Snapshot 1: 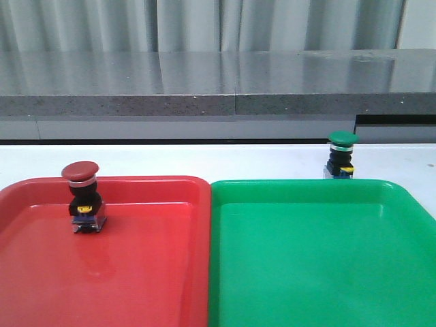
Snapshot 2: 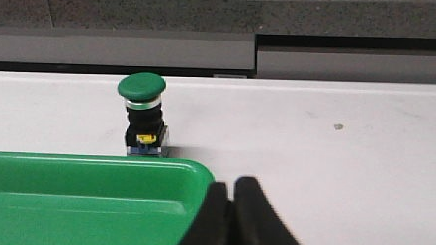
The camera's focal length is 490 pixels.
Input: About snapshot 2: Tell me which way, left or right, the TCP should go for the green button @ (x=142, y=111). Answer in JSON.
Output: {"value": "left"}
